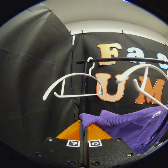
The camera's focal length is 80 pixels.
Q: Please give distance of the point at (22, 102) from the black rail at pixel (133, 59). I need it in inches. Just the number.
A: 20.3
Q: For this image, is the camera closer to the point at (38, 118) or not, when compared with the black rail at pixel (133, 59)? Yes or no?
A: no
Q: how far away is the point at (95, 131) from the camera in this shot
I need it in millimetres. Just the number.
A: 91
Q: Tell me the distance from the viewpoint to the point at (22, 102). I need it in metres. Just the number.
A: 0.262
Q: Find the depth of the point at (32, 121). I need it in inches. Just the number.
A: 11.7
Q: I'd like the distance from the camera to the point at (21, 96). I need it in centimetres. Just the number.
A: 26.0
